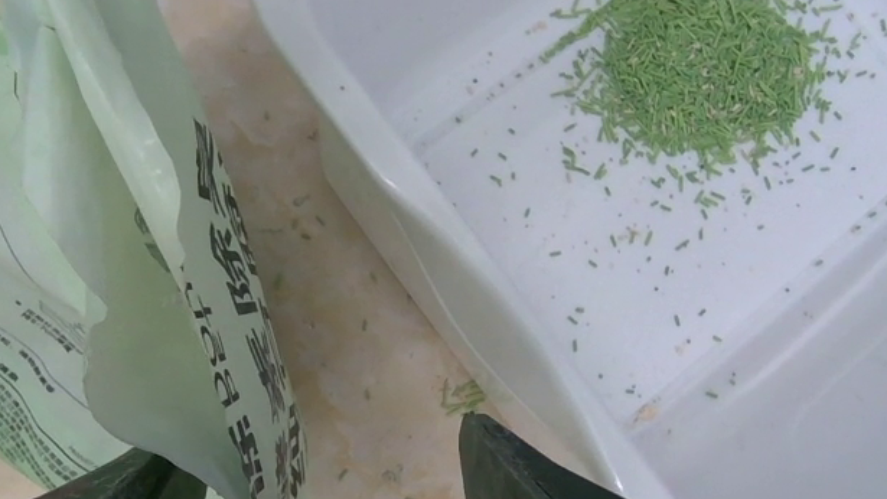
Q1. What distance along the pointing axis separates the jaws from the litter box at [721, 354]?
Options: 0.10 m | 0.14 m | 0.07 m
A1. 0.14 m

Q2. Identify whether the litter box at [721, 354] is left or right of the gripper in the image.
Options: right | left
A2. right

